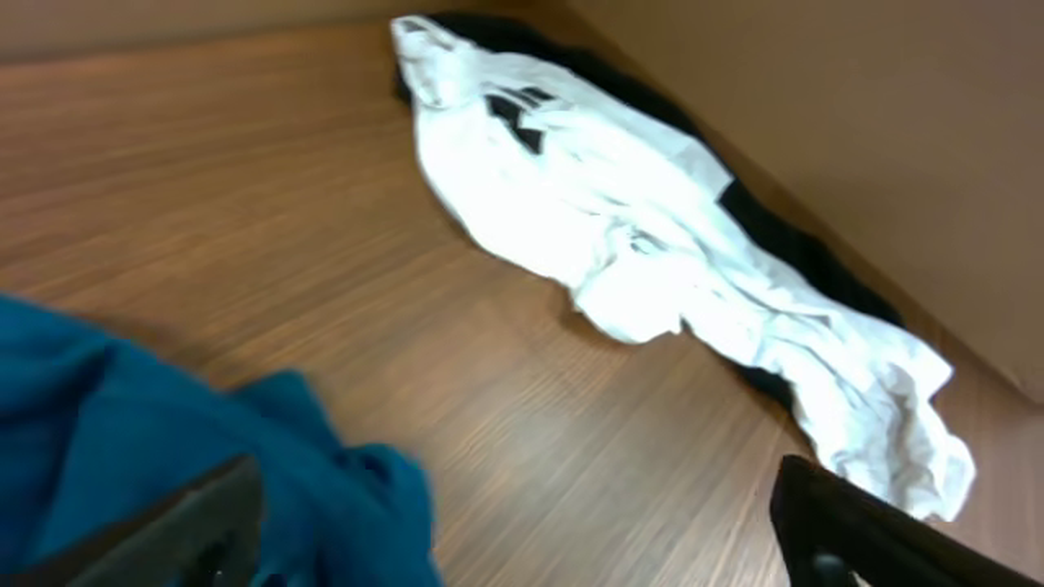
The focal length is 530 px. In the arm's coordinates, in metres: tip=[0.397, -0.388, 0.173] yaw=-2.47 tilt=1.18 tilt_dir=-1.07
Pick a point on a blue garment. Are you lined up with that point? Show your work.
Blue garment: pixel (121, 405)
Going straight down, the gripper lands: below the picture
Gap right in the picture ~ -0.100 m
Gap up in the picture ~ 0.050 m
Picture right, in the arm's axes = (cos(yaw), sin(yaw)) = (cos(-2.47), sin(-2.47)) = (-0.783, -0.622)
Picture up, in the arm's axes = (-sin(yaw), cos(yaw)) = (0.622, -0.783)
Move = gap right * picture right + gap up * picture up = -0.100 * (-0.783, -0.622) + 0.050 * (0.622, -0.783) = (0.109, 0.023) m
Target = tip + move = (0.397, -0.388) + (0.109, 0.023) = (0.506, -0.365) m
Length of the move = sqrt(0.109**2 + 0.023**2) = 0.111 m
Lined up (within 0.02 m)? 0.111 >= 0.02, so no
